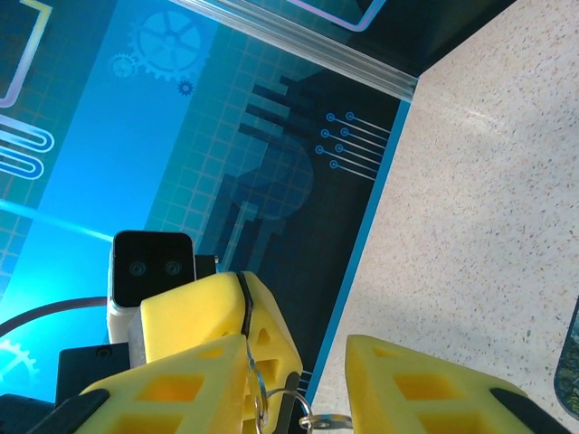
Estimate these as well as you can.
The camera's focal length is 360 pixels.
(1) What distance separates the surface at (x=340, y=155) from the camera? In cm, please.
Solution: 75.0
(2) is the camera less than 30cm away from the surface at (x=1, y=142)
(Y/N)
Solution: N
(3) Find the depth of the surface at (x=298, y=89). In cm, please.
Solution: 73.5
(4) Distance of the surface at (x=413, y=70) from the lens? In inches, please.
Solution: 28.5
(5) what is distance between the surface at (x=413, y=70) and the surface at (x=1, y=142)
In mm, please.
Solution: 800
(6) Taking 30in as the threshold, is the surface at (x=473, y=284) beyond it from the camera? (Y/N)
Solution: N
